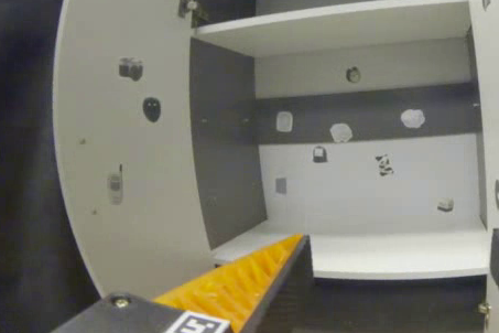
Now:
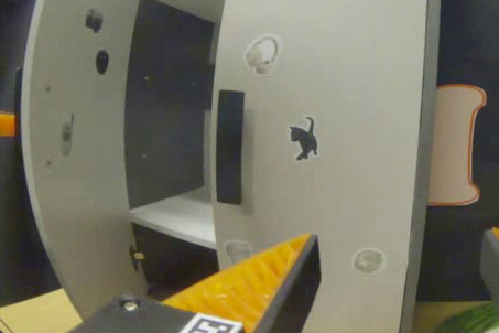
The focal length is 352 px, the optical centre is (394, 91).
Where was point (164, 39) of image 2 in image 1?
[219, 79]
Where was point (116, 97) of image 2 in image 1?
[180, 142]
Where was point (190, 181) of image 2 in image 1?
[257, 215]
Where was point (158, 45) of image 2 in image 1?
[212, 86]
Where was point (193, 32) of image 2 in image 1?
[241, 70]
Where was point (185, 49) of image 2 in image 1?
[238, 87]
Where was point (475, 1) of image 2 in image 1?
out of view
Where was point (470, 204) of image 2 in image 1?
out of view
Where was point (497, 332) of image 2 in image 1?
out of view
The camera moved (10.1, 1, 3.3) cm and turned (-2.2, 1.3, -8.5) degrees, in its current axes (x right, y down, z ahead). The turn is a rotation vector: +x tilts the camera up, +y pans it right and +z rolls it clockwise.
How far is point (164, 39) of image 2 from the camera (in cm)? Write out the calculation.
In image 1: (219, 79)
Lens distortion: too large to triangulate
Depth ≈ 58.3 cm
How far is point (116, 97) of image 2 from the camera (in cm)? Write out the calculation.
In image 1: (180, 142)
Lens distortion: too large to triangulate
Depth ≈ 45.8 cm
